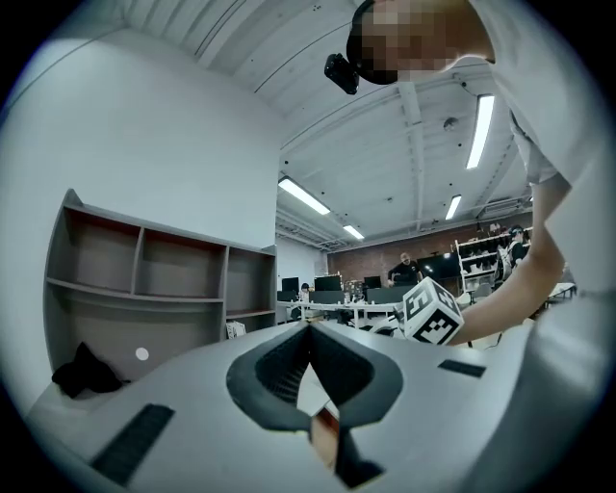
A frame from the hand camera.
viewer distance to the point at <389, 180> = 94.0 inches.
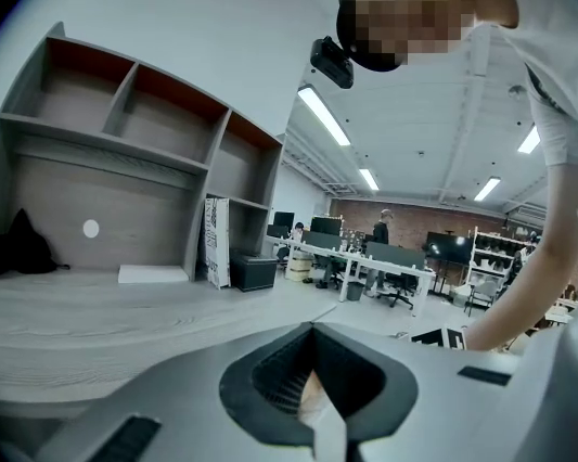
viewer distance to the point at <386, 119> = 77.9 inches.
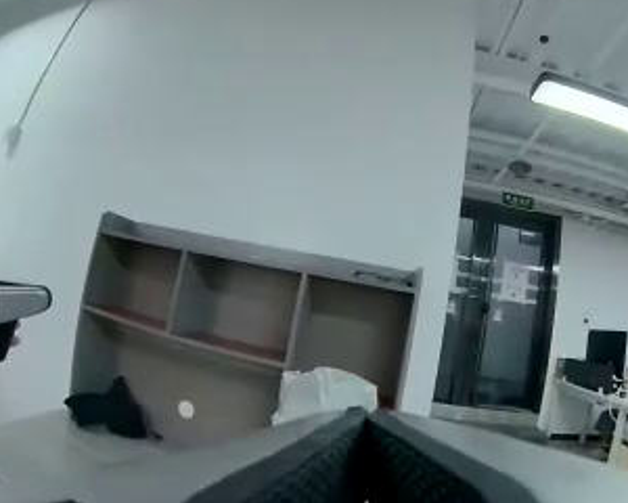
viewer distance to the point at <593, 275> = 113.7 inches.
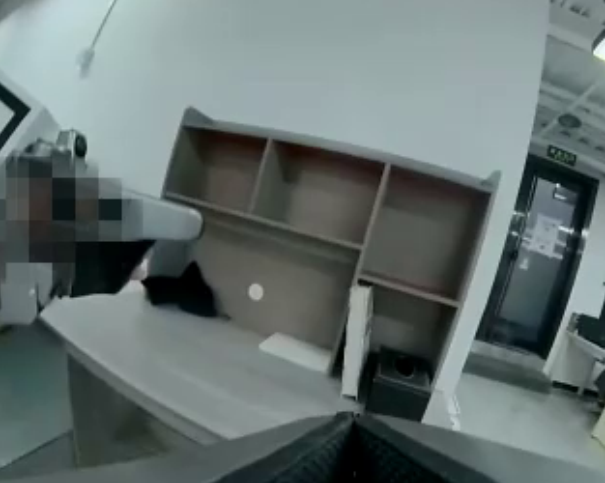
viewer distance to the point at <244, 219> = 35.5 inches.
